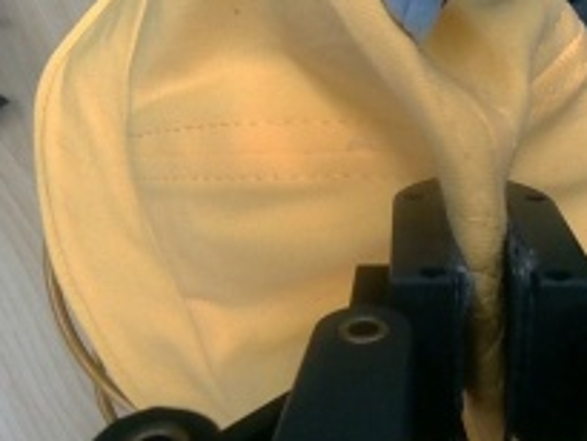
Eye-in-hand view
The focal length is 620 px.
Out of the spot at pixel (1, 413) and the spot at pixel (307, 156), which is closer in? the spot at pixel (307, 156)
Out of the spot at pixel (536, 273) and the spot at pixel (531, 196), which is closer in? the spot at pixel (536, 273)
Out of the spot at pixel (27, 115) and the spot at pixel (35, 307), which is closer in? the spot at pixel (35, 307)
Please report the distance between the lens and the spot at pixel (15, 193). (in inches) 17.0 in
